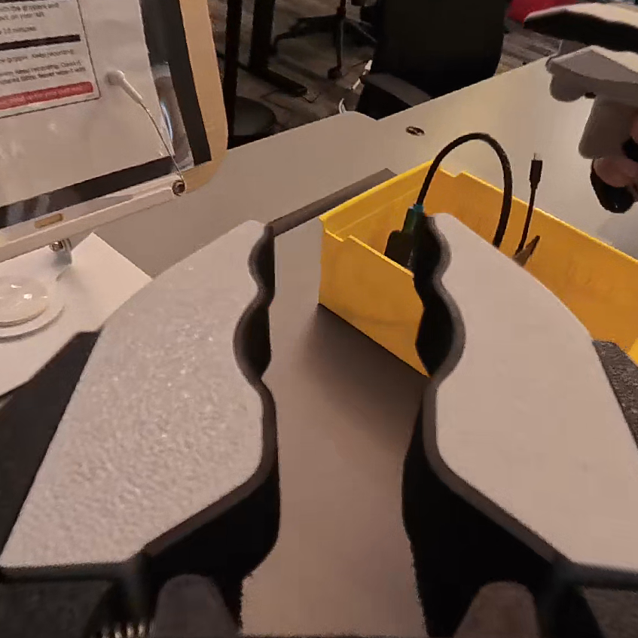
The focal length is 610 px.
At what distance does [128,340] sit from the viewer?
0.309 feet

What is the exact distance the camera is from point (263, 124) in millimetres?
2275

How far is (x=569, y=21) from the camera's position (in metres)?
0.312

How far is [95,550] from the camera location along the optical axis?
0.221ft

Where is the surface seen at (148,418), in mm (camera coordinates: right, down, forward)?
(-22, 12, 81)

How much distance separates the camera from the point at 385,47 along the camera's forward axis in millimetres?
1460

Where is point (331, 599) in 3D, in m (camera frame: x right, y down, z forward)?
(0.010, 0.175, 0.405)

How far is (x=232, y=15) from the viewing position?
2065 mm

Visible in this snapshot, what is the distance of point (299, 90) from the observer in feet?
8.814

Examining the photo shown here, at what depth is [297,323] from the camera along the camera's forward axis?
0.586 m

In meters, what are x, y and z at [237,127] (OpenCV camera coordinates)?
(-0.295, -0.729, 2.234)

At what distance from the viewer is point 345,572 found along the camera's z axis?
1.376 ft

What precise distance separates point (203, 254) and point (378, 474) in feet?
1.293
